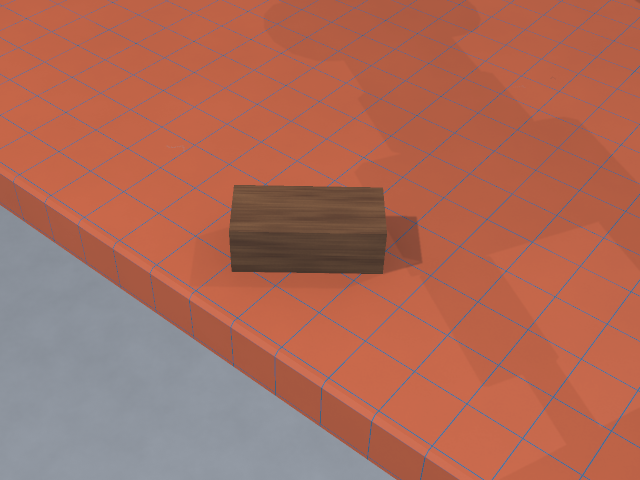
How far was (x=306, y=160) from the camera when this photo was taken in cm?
42.7

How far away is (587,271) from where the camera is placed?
1.230 feet

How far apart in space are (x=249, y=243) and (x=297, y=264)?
2.3 cm

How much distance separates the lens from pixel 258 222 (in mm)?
358

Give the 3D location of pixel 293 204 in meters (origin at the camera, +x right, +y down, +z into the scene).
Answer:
(-0.011, -0.015, 0.366)

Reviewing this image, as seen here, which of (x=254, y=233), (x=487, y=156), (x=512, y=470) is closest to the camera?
(x=512, y=470)

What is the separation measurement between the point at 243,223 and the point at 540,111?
195mm

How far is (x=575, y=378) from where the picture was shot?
0.332 metres

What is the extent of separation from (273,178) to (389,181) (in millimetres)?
56

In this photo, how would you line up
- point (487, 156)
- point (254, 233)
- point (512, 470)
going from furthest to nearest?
point (487, 156)
point (254, 233)
point (512, 470)

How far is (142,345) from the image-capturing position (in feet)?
4.233

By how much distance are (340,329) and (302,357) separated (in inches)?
0.83

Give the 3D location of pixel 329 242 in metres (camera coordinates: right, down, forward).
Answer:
(0.004, 0.001, 0.357)

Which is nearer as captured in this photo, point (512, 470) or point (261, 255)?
point (512, 470)

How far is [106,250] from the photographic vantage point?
0.386 meters

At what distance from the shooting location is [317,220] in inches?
14.15

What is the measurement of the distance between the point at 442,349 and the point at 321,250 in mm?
65

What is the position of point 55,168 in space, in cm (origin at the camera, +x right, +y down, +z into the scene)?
(-12.9, -3.5, 41.7)

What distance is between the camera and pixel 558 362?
1.108ft

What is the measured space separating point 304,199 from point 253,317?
56 millimetres

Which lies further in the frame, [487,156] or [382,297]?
[487,156]

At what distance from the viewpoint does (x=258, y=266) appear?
367 mm

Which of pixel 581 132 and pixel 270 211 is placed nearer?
pixel 270 211
